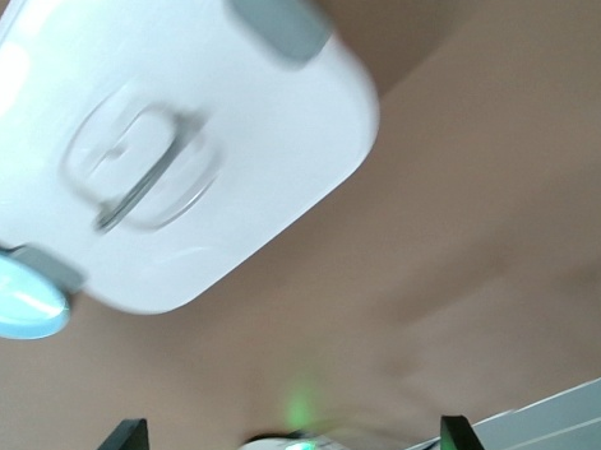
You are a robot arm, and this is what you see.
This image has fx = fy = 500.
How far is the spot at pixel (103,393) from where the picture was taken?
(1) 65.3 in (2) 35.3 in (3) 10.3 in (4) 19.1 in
(2) 35.3 in
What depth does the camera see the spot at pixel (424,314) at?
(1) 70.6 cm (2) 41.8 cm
(1) 70.6 cm
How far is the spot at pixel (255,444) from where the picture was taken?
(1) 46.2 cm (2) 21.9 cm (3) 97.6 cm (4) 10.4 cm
(3) 97.6 cm
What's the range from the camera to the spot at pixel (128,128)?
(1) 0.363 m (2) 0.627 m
(1) 0.363 m
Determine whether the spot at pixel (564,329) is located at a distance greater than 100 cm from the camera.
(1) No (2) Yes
(1) No
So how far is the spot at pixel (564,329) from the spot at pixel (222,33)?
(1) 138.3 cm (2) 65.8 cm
(2) 65.8 cm
